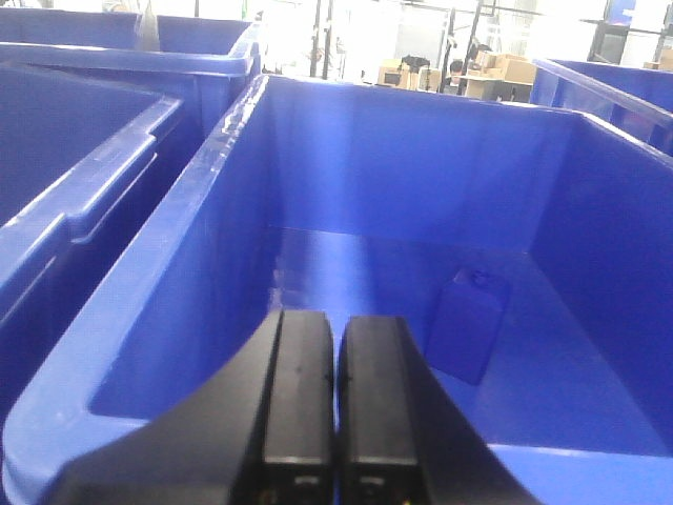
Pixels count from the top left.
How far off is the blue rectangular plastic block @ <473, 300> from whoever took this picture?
14.5 inches
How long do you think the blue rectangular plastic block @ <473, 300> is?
3.3 inches
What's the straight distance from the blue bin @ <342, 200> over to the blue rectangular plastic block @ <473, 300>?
9.6 inches
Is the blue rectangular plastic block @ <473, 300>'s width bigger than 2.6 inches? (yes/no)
no
